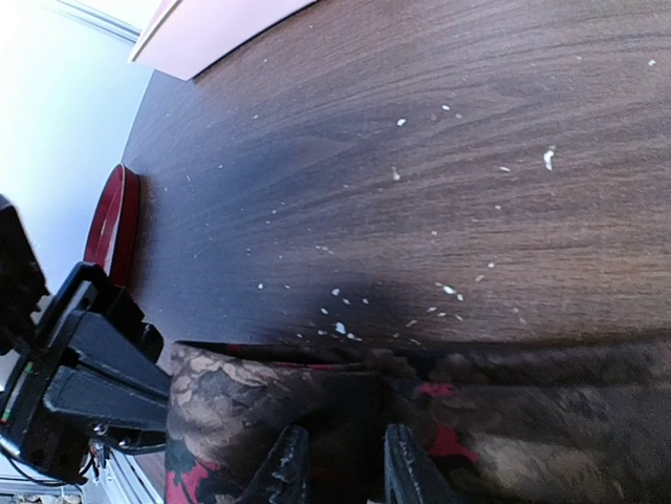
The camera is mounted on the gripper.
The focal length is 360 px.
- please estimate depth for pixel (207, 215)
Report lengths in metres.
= 0.252
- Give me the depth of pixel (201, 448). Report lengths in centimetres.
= 8.4
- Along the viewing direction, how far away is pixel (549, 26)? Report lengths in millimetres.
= 104
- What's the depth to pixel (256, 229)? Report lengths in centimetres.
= 20.2
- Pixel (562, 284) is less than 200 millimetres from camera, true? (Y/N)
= Y.
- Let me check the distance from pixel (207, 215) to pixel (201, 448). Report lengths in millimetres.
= 196
